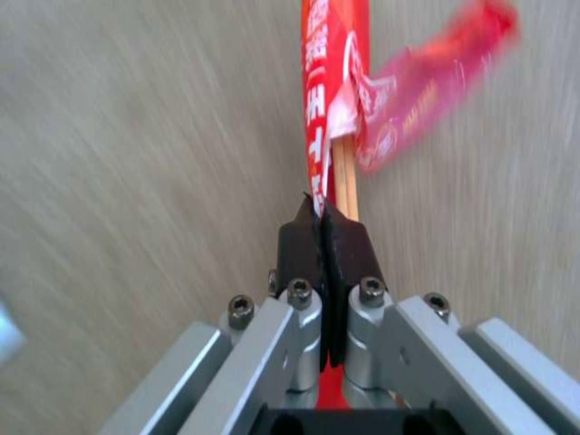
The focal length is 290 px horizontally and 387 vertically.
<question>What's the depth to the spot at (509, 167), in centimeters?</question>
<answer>Approx. 24.4 centimeters.</answer>
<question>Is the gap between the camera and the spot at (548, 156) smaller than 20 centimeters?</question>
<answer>No.</answer>
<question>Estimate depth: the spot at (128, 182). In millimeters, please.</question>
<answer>Approx. 233 millimeters.</answer>
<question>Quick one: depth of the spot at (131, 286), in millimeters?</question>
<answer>Approx. 206 millimeters.</answer>
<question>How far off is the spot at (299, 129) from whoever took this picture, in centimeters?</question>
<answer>Approx. 25.4 centimeters.</answer>
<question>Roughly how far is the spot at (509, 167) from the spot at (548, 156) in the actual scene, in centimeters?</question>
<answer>Approx. 3.9 centimeters.</answer>
